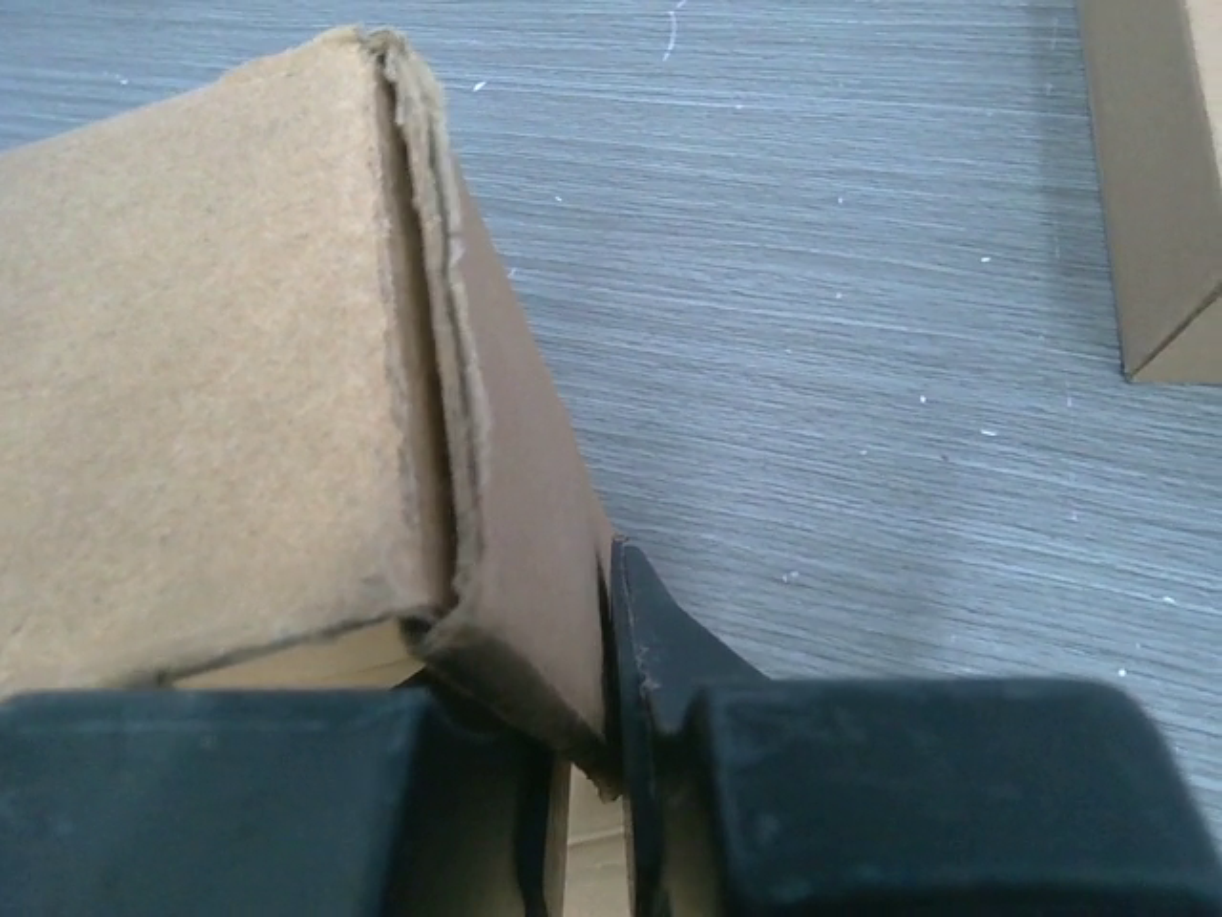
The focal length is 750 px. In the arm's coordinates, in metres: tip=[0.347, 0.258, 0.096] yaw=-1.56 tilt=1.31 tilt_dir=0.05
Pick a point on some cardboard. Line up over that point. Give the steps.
Cardboard: pixel (1152, 48)
Going straight down, the gripper lands at: (589, 557)
Error right in the image ≈ 0.164 m
Error up in the image ≈ 0.159 m
Image right, in the arm's axes = (cos(yaw), sin(yaw)) = (cos(-1.56), sin(-1.56)) = (0.011, -1.000)
Image up, in the arm's axes = (-sin(yaw), cos(yaw)) = (1.000, 0.011)
Move = error right × image right + error up × image up = 0.164 × (0.011, -1.000) + 0.159 × (1.000, 0.011) = (0.161, -0.162) m
New position = tip + move = (0.347, 0.258) + (0.161, -0.162) = (0.508, 0.096) m
Length of the move = √(0.161² + (-0.162)²) = 0.228 m
Already lined up (within 0.02 m)? 0.228 ≥ 0.02, so no
